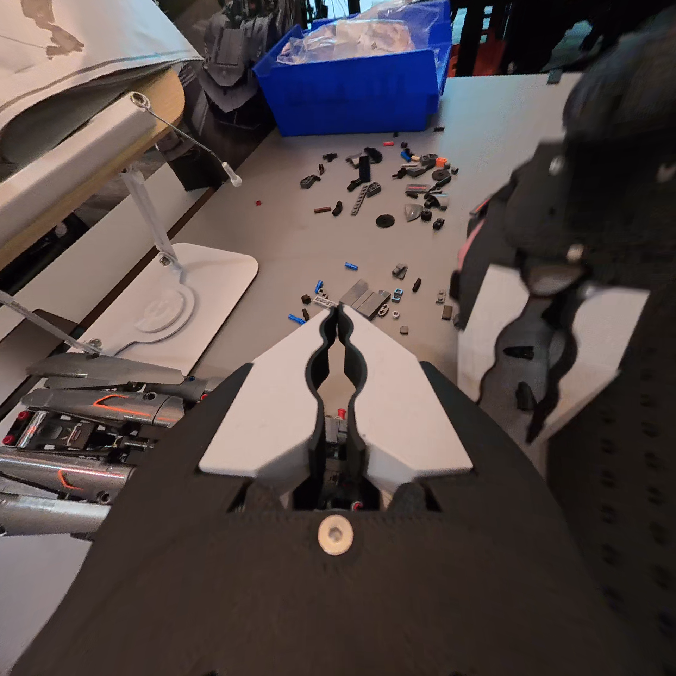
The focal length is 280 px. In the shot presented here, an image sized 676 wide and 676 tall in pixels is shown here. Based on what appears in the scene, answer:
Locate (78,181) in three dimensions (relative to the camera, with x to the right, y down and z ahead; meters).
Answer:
(-0.184, -0.111, 0.201)

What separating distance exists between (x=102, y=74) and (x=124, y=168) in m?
0.059

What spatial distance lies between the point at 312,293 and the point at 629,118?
270 mm

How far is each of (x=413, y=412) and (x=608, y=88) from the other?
0.379ft

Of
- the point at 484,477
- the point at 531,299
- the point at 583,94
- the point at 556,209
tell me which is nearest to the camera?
the point at 484,477

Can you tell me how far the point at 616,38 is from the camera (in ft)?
4.470

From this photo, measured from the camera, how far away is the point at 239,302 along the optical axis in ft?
1.111

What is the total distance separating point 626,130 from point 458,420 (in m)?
0.105

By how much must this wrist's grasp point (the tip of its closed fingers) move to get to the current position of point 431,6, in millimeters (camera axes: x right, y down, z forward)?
(155, -533, 318)

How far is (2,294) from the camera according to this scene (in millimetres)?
199

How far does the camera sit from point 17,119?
7.10 inches

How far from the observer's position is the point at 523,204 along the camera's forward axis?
0.146 meters

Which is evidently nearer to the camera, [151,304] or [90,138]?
[90,138]

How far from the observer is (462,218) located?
0.352 m

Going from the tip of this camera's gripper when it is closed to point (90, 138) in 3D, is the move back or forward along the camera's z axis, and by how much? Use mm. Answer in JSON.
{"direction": "forward", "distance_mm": 45}

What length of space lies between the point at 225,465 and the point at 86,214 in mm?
2526

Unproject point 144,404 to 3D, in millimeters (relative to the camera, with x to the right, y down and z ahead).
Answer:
(-136, 46, 199)

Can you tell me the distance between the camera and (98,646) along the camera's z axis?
1.50 inches

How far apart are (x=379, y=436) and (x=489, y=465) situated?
0.082ft

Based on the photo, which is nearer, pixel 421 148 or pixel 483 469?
pixel 483 469

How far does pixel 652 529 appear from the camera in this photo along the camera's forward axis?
0.166 metres

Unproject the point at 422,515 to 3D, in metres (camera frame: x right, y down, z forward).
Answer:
(0.015, 0.032, 0.052)

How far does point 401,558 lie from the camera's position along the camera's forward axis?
4.6 cm

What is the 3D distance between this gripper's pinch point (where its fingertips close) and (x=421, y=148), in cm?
42.8

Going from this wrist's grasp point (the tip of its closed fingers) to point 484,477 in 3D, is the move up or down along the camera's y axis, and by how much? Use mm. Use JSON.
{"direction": "down", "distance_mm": 46}

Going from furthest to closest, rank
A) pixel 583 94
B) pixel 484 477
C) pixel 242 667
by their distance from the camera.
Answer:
1. pixel 583 94
2. pixel 484 477
3. pixel 242 667
